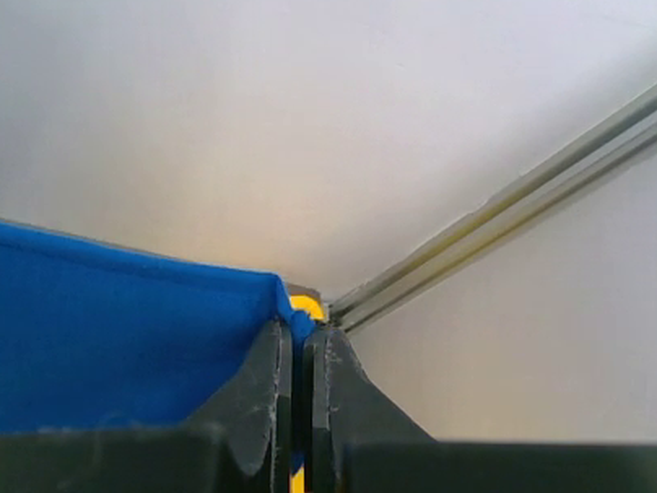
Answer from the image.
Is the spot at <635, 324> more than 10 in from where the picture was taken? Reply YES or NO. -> YES
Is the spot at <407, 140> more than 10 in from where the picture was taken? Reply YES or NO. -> YES
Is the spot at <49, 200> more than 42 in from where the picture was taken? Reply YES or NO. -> NO
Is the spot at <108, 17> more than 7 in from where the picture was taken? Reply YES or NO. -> YES
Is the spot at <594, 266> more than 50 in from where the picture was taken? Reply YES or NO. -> NO
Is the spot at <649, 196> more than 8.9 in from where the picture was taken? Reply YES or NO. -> YES
